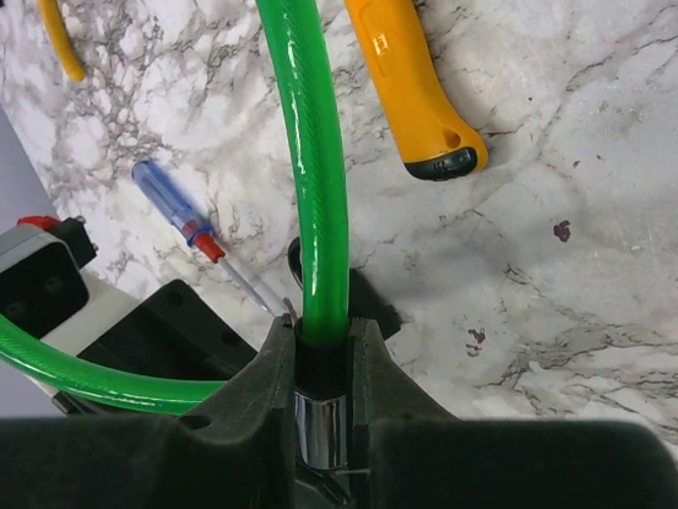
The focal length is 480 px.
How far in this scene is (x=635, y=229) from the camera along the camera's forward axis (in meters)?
0.19

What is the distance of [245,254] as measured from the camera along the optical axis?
1.270ft

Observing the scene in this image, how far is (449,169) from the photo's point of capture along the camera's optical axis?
0.21 metres

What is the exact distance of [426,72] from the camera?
20.8 cm

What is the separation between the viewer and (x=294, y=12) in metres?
0.11

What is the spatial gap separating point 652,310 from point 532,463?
200 millimetres

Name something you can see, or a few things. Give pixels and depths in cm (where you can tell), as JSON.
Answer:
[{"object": "green cable", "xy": [314, 155]}, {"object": "blue-and-red-handled screwdriver", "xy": [179, 211], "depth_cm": 40.3}]

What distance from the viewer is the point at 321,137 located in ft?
0.38

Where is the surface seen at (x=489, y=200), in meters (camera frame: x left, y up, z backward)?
(-0.071, 0.025, -0.226)

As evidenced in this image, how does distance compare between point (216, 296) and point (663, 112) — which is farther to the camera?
point (216, 296)

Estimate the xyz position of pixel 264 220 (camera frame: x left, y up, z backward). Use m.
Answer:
(0.054, 0.025, -0.353)

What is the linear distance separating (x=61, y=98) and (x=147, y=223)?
169mm

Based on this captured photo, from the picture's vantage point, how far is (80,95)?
18.97 inches

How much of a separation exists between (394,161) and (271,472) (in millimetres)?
211

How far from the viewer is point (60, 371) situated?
16.2 centimetres

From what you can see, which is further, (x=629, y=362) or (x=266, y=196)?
(x=266, y=196)

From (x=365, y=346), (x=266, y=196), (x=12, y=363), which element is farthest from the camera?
(x=266, y=196)

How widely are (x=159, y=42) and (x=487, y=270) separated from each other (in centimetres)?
28.8
